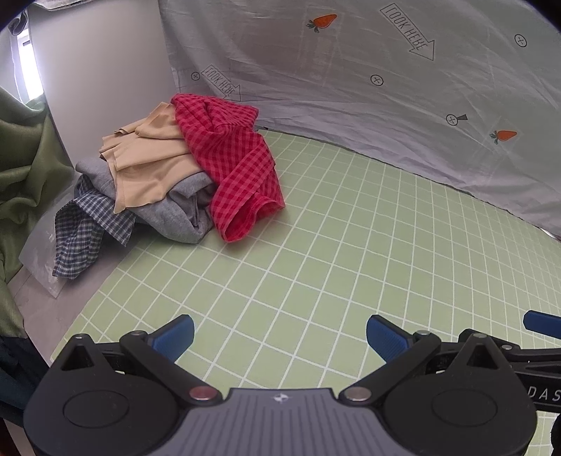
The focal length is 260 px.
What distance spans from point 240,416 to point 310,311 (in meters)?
0.286

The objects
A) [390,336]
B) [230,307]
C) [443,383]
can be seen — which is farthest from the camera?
[230,307]

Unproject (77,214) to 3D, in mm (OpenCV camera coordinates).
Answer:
(-338, -50, 324)

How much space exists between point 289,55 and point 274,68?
0.188 ft

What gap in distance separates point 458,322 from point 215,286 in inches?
14.95

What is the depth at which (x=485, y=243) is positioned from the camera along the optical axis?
44.4cm

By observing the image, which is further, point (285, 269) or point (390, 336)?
point (285, 269)

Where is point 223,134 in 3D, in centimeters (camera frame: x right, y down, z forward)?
(-9.6, -17.5, 38.0)

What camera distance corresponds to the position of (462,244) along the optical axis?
1.449 feet

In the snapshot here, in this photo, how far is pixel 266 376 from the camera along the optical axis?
26.9 cm

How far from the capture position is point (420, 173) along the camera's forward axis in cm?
57.6

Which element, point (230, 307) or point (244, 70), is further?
point (244, 70)

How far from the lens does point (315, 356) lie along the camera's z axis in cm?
28.7

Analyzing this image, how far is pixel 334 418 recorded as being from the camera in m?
0.047

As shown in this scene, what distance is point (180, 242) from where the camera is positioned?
385 millimetres

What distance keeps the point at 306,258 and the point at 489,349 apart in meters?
0.317

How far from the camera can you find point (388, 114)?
0.526m

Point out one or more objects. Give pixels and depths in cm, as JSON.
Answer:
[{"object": "soft grey knit", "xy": [175, 214], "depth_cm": 35.8}, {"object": "green gridded mat", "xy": [333, 246], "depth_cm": 39.6}, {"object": "creased grey sheet", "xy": [386, 88], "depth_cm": 48.1}, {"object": "blue checked shirt", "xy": [84, 239], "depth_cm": 30.9}, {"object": "smooth beige garment", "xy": [147, 165], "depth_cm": 34.8}]
